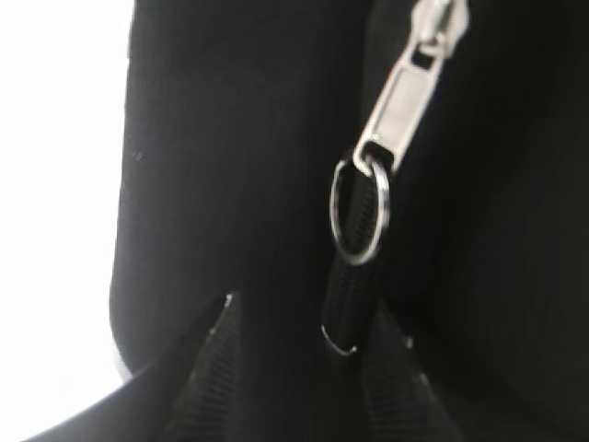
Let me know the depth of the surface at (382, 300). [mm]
105 mm
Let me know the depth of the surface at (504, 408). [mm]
70 mm
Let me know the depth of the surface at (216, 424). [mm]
92 mm
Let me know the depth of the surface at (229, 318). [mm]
103 mm
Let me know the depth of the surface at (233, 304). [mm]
110 mm
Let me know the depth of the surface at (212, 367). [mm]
88 mm
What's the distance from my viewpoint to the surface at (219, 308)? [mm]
105 mm
